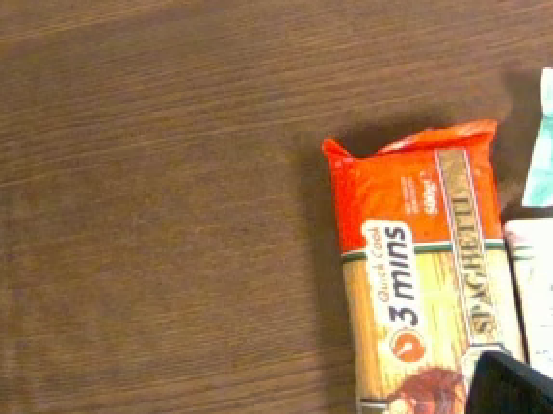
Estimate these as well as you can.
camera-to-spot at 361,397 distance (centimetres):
34.7
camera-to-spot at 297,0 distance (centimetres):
42.2
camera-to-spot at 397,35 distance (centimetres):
41.3
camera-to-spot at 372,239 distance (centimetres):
35.1
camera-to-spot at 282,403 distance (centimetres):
36.8
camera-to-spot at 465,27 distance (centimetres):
41.2
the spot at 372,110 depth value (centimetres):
40.4
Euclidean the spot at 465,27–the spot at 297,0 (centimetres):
10.6
